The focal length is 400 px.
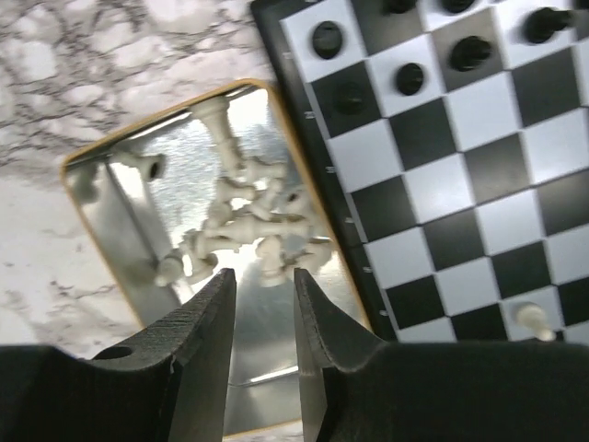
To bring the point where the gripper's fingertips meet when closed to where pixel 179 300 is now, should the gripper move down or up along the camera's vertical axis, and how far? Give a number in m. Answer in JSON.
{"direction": "down", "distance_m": 0.033}

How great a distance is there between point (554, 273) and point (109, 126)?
276mm

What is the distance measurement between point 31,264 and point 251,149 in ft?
0.575

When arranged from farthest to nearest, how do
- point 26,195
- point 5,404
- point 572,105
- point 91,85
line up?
point 26,195
point 91,85
point 572,105
point 5,404

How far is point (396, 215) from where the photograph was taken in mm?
228

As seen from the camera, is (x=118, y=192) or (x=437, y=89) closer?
(x=437, y=89)

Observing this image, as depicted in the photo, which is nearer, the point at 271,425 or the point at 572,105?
the point at 572,105

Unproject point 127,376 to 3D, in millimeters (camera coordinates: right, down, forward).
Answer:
(-19, 17, 43)

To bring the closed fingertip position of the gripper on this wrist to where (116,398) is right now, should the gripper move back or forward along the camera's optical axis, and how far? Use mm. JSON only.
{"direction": "back", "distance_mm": 102}

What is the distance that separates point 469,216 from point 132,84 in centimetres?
20.6

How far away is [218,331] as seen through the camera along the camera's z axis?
4.06 inches

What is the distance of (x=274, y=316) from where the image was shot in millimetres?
267

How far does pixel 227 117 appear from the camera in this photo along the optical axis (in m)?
0.228

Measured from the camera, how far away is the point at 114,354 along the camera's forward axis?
0.067 metres

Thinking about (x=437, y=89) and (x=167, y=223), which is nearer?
(x=437, y=89)

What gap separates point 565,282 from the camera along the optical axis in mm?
235

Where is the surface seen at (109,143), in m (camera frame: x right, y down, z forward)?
(-0.096, -0.040, 0.204)

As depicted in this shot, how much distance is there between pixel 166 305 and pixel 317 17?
18.9cm

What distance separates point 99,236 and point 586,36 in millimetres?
262

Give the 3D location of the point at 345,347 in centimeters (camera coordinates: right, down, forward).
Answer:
(1.0, 2.4, 7.5)

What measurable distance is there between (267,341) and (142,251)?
0.103 meters

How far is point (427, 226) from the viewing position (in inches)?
9.00

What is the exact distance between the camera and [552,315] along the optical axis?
243mm

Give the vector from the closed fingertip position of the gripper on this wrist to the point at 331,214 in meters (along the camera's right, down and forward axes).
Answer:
(0.033, -0.024, 0.081)

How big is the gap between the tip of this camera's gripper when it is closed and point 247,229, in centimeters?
8.6

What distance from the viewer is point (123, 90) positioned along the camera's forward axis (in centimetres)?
22.9

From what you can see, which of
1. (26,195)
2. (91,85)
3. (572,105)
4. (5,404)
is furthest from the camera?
(26,195)
